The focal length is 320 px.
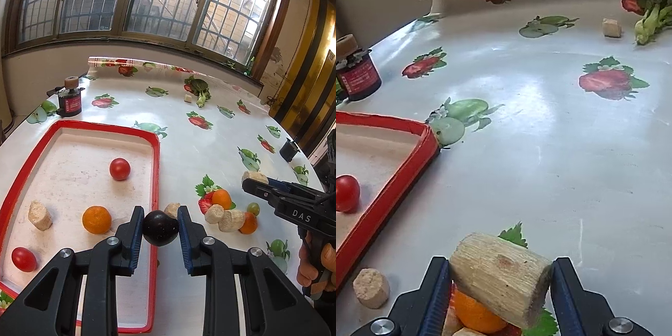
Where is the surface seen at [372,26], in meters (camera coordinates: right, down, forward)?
(-0.819, -0.899, 1.751)

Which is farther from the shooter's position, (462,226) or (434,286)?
(462,226)

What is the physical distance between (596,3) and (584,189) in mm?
403

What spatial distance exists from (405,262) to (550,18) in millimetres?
436

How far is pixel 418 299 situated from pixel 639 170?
0.642 feet

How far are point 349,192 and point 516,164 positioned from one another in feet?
0.470

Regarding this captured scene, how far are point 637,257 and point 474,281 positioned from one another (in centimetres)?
12.2

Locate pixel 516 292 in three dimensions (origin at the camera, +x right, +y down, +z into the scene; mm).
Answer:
(4, 41, 99)

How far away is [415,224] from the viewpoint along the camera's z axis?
9.34 inches

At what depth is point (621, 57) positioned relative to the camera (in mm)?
354

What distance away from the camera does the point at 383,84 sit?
0.435m

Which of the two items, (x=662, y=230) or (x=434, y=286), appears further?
(x=662, y=230)

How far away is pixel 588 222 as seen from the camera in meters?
0.208

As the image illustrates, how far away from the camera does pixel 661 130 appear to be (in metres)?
0.254

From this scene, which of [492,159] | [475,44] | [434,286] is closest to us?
[434,286]

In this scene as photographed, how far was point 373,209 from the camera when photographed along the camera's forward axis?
0.723ft

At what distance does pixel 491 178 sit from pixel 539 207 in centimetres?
5.0

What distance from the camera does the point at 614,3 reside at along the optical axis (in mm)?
467

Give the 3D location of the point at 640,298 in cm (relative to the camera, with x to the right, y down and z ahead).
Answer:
(8.1, 7.6, 16.4)

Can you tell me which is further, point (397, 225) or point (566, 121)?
point (566, 121)

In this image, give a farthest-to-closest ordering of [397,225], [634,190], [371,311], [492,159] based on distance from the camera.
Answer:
[492,159], [397,225], [634,190], [371,311]

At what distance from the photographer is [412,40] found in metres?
0.542

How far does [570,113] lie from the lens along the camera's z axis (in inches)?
11.53
